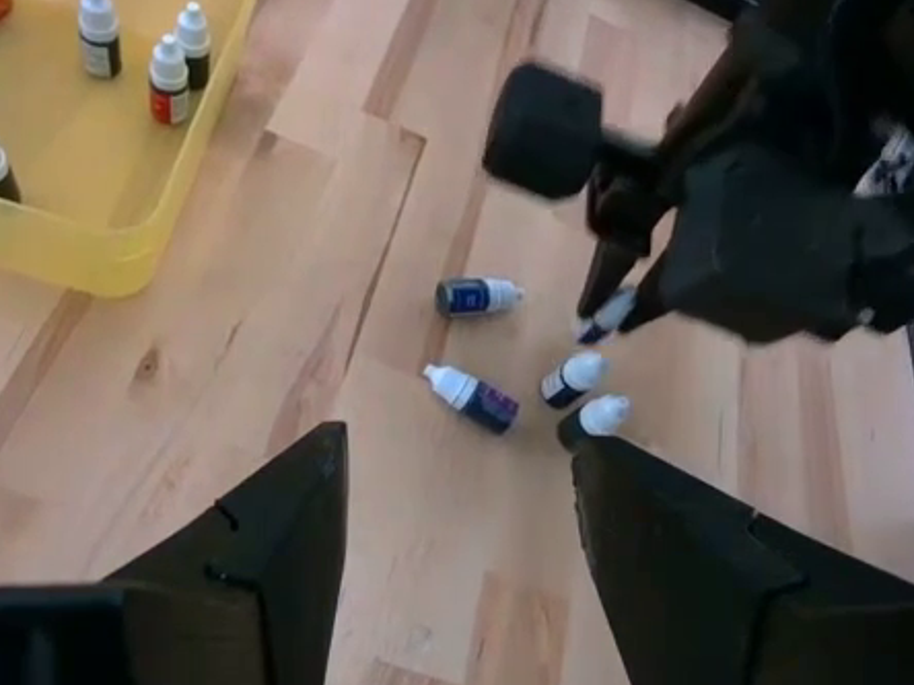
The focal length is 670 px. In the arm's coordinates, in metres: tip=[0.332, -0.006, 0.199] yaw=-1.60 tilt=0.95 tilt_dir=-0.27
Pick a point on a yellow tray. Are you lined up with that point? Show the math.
Yellow tray: pixel (103, 165)
Going straight down, the gripper lands at: (285, 631)
Error right in the picture: about -0.114 m
Error up in the picture: about 0.208 m
Picture right, in the arm's axes = (cos(yaw), sin(yaw)) = (cos(-1.60), sin(-1.60)) = (-0.029, -1.000)
Picture up, in the arm's axes = (-sin(yaw), cos(yaw)) = (1.000, -0.029)
Move = error right * picture right + error up * picture up = -0.114 * (-0.029, -1.000) + 0.208 * (1.000, -0.029) = (0.211, 0.108) m
Goal = tip + move = (0.332, -0.006) + (0.211, 0.108) = (0.543, 0.102) m
Distance to move = sqrt(0.211^2 + 0.108^2) = 0.237 m
Lined up (within 0.02 m)? 0.237 >= 0.02, so no
